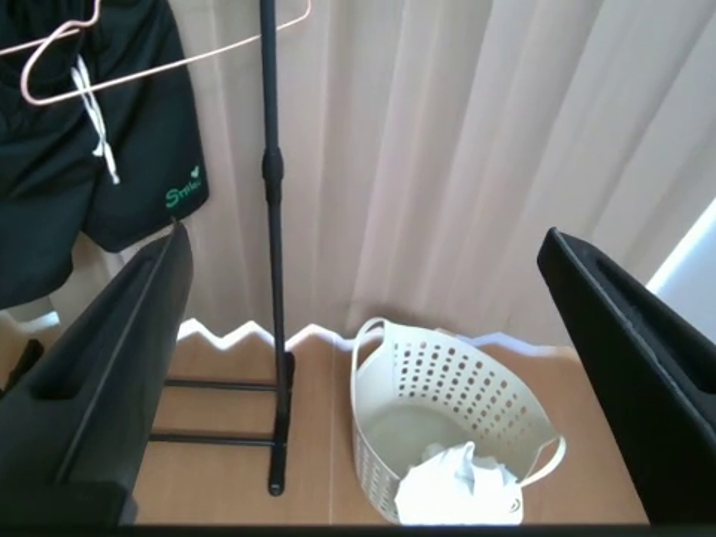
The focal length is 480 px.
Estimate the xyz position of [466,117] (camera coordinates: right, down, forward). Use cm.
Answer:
(21.7, -30.7, 98.1)

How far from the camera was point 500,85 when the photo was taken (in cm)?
93.5

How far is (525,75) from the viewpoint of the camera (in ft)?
3.026

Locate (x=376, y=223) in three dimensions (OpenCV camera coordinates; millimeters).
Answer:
(43, -112, 1179)

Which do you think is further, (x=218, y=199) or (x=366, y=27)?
(x=218, y=199)

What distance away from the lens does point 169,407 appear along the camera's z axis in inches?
49.84

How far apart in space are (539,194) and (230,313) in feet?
3.044

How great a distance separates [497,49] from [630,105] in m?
0.298

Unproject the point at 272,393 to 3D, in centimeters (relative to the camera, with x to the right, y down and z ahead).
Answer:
(-24.2, 35.0, 133.3)

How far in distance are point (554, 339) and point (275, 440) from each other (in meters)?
0.904

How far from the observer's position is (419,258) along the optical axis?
4.151 feet

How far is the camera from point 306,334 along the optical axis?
1.485m

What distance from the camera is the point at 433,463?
916 millimetres

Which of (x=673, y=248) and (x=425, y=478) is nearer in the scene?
(x=425, y=478)

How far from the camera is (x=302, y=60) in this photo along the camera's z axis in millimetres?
894

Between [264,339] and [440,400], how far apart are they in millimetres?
548

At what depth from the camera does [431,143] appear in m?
1.026

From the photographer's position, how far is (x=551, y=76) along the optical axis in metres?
0.920

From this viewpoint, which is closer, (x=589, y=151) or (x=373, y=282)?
(x=589, y=151)

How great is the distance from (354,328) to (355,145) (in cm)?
63.4

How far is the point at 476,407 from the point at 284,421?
497 mm
